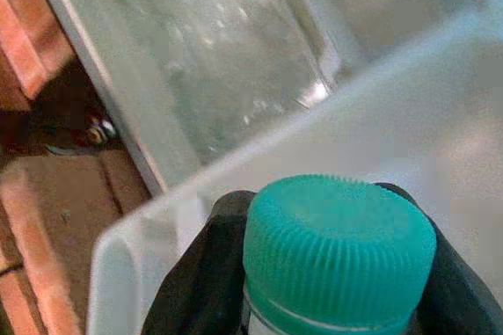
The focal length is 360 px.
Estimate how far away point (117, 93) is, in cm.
44.2
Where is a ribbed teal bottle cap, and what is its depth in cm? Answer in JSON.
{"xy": [338, 251], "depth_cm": 5.4}
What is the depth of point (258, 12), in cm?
44.7
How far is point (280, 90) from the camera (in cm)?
45.3
